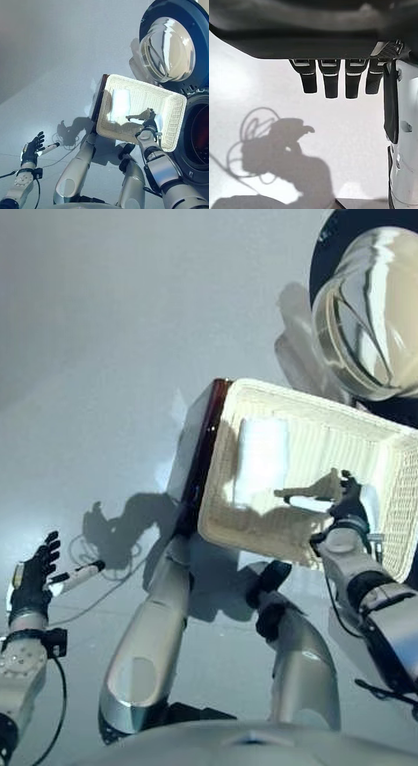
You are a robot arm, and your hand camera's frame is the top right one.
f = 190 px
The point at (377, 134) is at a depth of 0.625 metres.
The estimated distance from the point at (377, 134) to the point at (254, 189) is 0.407 metres.
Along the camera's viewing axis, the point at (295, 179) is 0.546 metres out.
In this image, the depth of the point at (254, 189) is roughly 0.523 metres.
